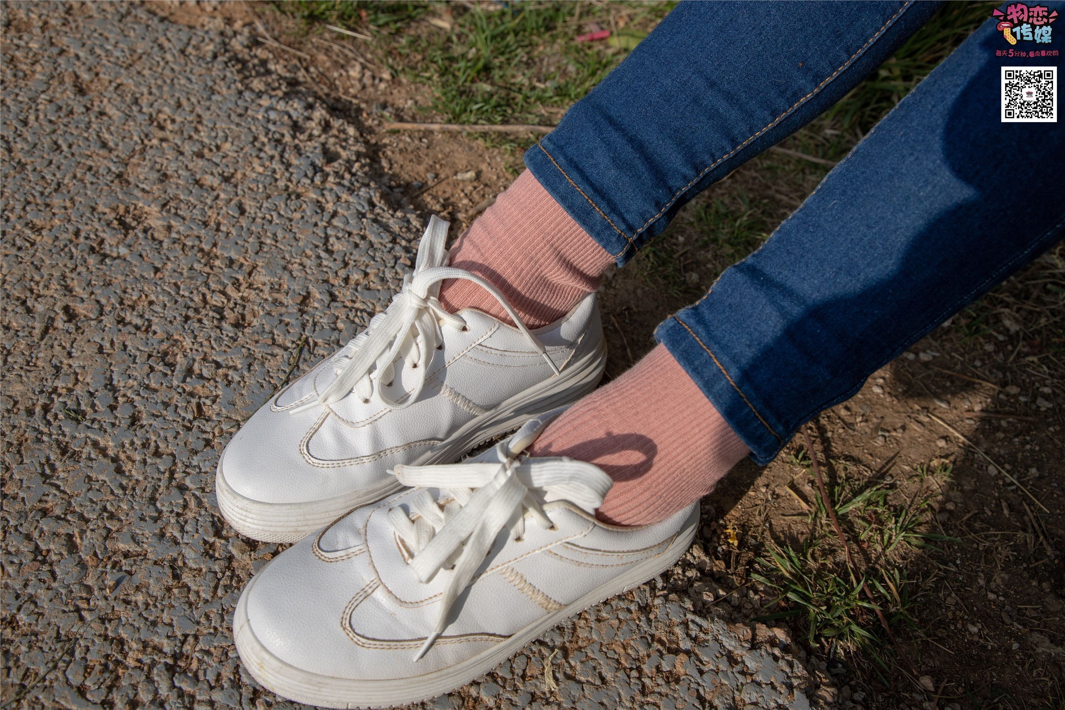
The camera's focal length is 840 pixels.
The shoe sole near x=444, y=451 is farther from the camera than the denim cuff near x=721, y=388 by 120 mm.
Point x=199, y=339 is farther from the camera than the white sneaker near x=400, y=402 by 101 mm.
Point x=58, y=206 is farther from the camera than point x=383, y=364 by 170 mm.
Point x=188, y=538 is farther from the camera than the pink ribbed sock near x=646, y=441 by 70 mm.
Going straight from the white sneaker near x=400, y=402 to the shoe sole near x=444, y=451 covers 49 mm.
